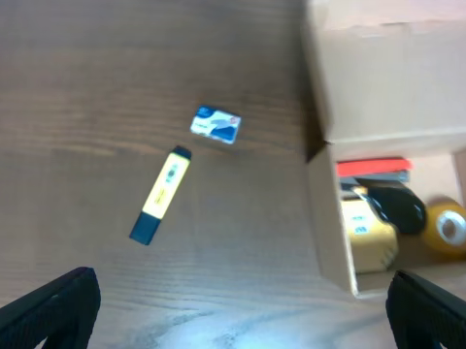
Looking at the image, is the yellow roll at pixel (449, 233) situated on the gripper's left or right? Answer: Right
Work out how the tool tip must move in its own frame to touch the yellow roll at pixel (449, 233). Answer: Right by 24.2 cm; down by 14.7 cm; forward by 22.3 cm
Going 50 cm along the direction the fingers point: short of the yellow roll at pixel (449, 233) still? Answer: No
